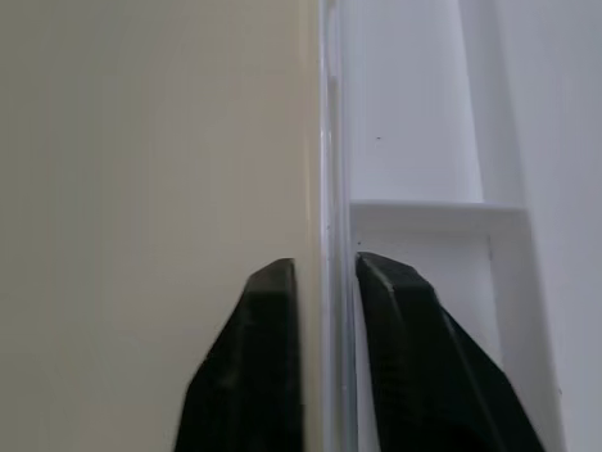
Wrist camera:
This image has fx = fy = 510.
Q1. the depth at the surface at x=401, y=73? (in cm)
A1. approx. 12.8 centimeters

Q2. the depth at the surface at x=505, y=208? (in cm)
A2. approx. 11.0 centimeters

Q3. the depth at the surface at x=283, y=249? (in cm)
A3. approx. 11.0 centimeters

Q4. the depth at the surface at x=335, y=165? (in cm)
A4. approx. 10.7 centimeters

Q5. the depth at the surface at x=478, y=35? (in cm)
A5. approx. 13.3 centimeters

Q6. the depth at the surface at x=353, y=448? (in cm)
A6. approx. 8.6 centimeters

